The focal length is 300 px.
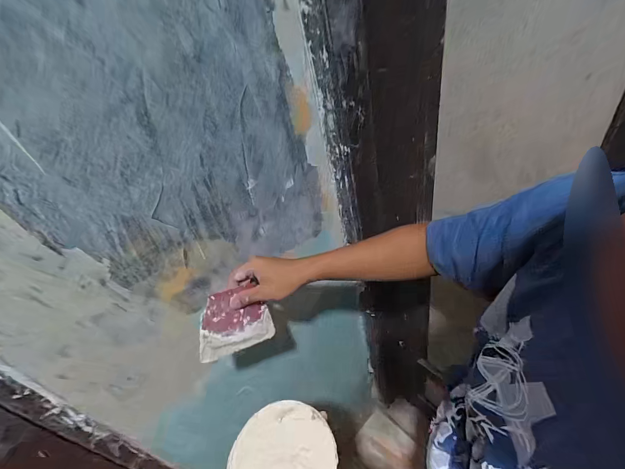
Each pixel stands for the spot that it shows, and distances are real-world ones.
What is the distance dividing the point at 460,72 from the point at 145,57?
0.416m

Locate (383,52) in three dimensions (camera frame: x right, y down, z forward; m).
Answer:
(0.114, -0.291, 0.478)

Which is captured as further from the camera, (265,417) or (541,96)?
(265,417)

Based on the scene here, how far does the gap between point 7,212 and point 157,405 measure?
0.399 meters

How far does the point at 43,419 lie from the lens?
43.1 centimetres

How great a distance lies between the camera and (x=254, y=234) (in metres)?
0.550

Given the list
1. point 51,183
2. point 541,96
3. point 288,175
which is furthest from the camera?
point 288,175

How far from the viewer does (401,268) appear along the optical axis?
0.485 m

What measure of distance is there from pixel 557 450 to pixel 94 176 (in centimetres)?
53.2

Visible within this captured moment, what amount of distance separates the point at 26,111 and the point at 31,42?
0.213 feet

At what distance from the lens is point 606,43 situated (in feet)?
1.035

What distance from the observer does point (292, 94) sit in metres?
0.500

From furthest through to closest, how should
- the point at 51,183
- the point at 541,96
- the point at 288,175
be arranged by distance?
the point at 288,175, the point at 541,96, the point at 51,183

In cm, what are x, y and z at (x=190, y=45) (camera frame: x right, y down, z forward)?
(-15.3, -23.7, 37.5)

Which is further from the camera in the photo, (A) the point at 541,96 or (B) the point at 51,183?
(A) the point at 541,96

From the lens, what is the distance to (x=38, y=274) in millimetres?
361

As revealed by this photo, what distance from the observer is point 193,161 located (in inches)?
17.00

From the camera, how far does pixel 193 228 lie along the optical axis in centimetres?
47.0

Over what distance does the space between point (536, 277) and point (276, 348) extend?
0.569 meters

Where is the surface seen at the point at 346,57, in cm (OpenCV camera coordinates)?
(5.4, -28.1, 47.5)

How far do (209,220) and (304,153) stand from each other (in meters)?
0.210

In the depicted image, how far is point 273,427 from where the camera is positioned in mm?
442

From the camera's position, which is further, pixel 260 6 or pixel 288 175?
pixel 288 175
